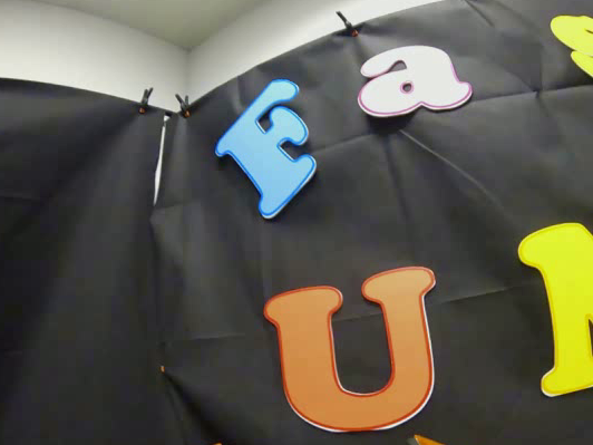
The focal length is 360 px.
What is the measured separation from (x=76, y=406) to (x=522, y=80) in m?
1.11

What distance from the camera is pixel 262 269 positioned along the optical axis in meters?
0.69

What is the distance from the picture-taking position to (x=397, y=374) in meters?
0.49

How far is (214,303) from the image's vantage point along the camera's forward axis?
69.0cm

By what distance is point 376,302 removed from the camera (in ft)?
1.82

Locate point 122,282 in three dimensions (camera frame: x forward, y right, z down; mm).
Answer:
(713, -393, 134)

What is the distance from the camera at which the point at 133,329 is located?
0.67 m

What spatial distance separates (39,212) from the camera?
0.63 meters

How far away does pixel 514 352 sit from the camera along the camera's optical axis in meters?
0.41

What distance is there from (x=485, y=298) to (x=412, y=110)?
1.353 feet

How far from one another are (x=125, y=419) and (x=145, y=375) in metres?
0.12

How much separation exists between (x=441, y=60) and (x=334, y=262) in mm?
527

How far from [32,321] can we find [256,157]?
62.5cm

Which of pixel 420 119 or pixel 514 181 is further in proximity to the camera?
pixel 420 119

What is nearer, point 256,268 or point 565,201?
point 565,201

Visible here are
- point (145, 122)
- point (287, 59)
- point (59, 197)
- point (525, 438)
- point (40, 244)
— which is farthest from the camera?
point (145, 122)

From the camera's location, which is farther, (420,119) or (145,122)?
(145,122)

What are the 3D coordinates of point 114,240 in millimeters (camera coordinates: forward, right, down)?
(747, -424, 28)

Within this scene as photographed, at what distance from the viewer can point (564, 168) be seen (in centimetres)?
44.3

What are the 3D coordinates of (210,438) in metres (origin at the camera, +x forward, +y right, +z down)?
(0.582, -0.192, 0.490)

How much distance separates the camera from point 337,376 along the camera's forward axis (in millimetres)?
527

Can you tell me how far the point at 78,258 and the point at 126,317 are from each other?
0.18 metres

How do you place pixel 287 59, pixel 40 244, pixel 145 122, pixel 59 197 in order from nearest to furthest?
1. pixel 40 244
2. pixel 59 197
3. pixel 287 59
4. pixel 145 122
